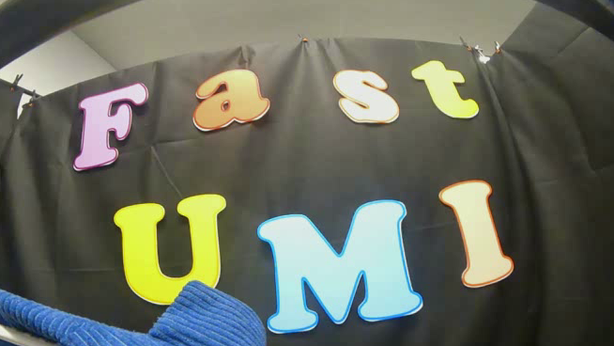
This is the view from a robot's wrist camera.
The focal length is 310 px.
In camera coordinates, the spot at pixel <353, 171> has a depth of seventy-four centimetres.
The estimated depth of the spot at pixel <446, 194> from the camera is seventy-two centimetres.
The camera sees the spot at pixel <74, 255> at a depth of fifty-eight centimetres.
Weighing the spot at pixel <259, 153> against the spot at pixel <367, 312> for camera distance, the nearer is the spot at pixel <367, 312>.
The spot at pixel <403, 188> sits seventy-two centimetres from the camera.
